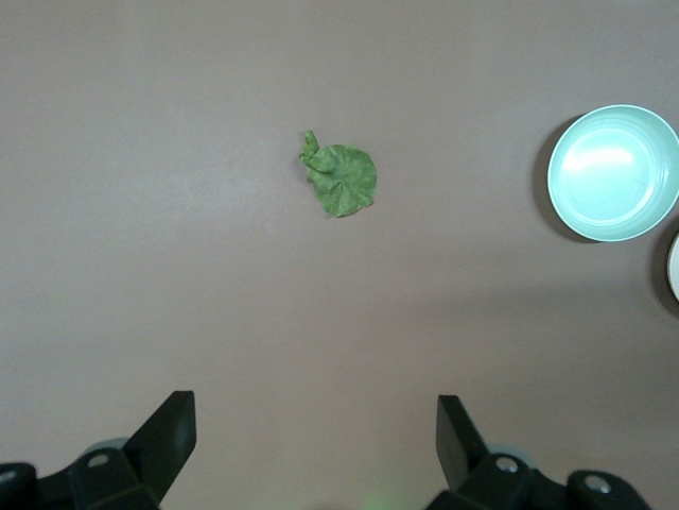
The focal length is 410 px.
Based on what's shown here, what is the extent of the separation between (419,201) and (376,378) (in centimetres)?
29.5

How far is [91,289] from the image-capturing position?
0.666 metres

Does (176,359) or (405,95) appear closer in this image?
(405,95)

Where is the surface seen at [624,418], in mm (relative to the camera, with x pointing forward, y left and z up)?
(675, -466, -262)

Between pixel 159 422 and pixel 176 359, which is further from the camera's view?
pixel 176 359

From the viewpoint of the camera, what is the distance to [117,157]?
2.093 ft

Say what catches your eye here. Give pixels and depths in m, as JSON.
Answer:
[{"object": "pale mint-green plate", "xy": [613, 170], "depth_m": 0.620}, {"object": "wrinkly green lettuce", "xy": [342, 179], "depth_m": 0.620}]

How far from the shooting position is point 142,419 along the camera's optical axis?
693mm

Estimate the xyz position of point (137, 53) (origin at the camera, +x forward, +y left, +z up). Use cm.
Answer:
(61.7, 31.1, 31.2)

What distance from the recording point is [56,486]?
0.102 metres

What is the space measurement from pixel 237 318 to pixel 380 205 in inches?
11.52

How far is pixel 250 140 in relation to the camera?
632mm

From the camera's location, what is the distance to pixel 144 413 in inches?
27.22

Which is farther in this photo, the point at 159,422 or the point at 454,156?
the point at 454,156

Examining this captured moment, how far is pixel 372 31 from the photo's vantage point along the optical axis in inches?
23.90

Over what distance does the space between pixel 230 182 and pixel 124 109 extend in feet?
0.642

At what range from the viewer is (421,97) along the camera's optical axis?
0.619 meters

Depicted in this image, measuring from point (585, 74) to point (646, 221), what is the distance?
23.9cm
